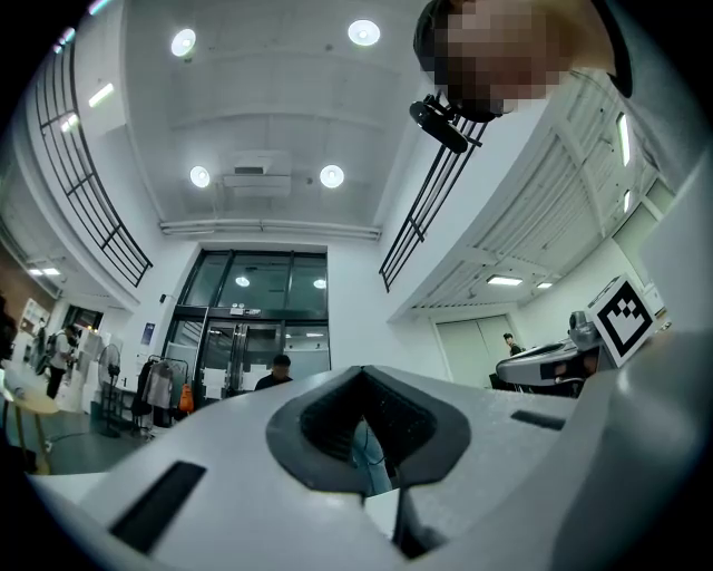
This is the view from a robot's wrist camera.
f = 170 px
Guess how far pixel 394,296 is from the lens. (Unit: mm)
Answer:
It's roughly 3219 millimeters from the lens.
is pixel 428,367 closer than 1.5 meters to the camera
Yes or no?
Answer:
no
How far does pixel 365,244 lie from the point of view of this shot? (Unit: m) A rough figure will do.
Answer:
Pixel 365,244 sits about 4.41 meters away.
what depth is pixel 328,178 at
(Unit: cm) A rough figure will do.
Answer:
316 centimeters from the camera.
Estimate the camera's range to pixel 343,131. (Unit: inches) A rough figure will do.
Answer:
Roughly 104 inches.
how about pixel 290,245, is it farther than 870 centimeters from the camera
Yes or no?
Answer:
no
